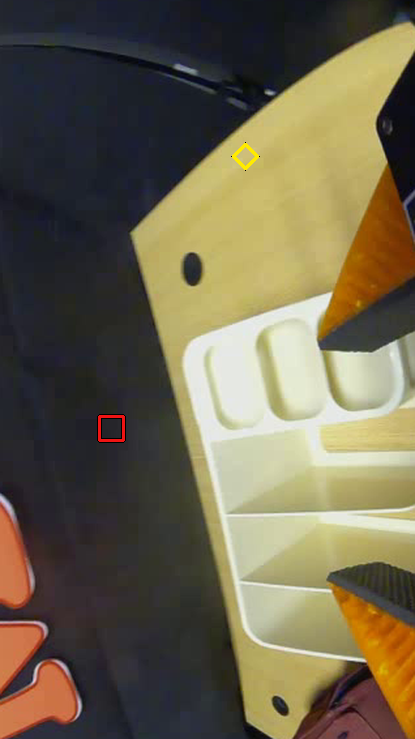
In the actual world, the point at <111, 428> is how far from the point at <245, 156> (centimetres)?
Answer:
45.6 cm
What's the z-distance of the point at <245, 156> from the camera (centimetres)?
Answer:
52.9 cm
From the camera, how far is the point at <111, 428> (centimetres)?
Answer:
60.7 cm
